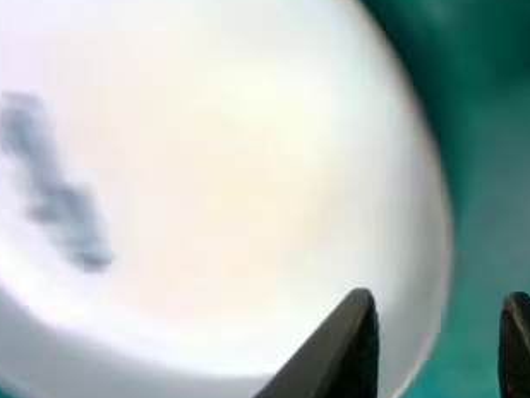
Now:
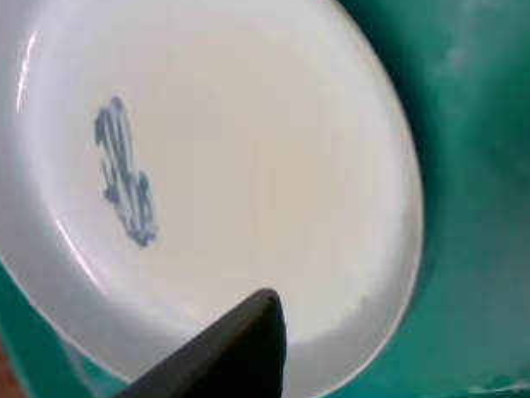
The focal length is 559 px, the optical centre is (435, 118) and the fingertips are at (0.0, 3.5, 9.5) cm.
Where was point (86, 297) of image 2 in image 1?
[40, 339]
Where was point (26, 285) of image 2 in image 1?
out of view
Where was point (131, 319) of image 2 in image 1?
[102, 359]
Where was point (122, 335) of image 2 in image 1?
[94, 376]
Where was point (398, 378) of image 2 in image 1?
out of view
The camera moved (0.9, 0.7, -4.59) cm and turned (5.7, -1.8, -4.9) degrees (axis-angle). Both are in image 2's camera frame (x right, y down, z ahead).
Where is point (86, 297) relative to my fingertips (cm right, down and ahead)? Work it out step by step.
Match in image 1: (40, 339)
Lens distortion: small
With the camera's turn undone = (40, 339) rotated by (-5.7, 1.8, 4.9) degrees = (30, 365)
Parallax in y = 365 - 297 = 68 px
Pixels from centre = 365 - 118 = 247 px
Depth = (focal length · move down - pixels from centre · move ahead) / parallax = (559 · 0.7 - 247 · (-4.59)) / 68 = (391.3 - (-1133.73)) / 68 = 1525.03 / 68 = 22.4 cm
Right of the camera ≈ -14.2 cm
Down from the camera ≈ 7.3 cm
Offset = (right, down, depth) - fingertips = (-14.2, 7.3, 22.4) - (0.0, 3.5, 9.5) = (-14.2, 3.8, 12.9) cm
Between the fingers? no
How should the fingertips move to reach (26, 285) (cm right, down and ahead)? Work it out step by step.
Match in image 1: out of view, so can't triangulate
Depth ≈ 22.3 cm
Right of the camera ≈ -16.6 cm
Down from the camera ≈ 6.8 cm
Offset = (right, down, depth) - fingertips = (-16.6, 6.8, 22.3) - (0.0, 3.5, 9.5) = (-16.6, 3.3, 12.8) cm
Between the fingers? no
